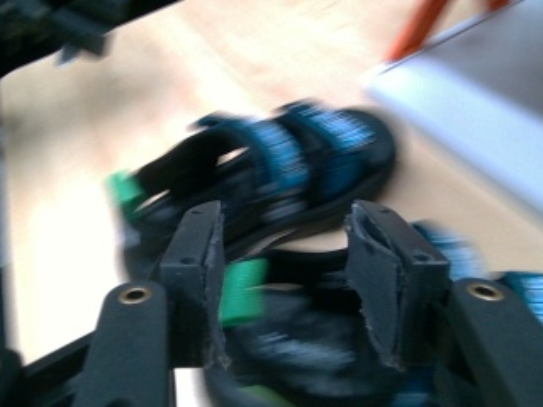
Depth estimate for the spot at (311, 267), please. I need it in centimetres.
Roughly 17.6 centimetres from the viewpoint.
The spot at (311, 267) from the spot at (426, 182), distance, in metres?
Best guess: 0.121 metres.
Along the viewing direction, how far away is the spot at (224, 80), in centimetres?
It's 35.6 centimetres away.
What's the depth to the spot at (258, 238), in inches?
That's 8.4 inches.
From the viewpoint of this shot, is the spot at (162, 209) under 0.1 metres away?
No.
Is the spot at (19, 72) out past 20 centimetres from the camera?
Yes.
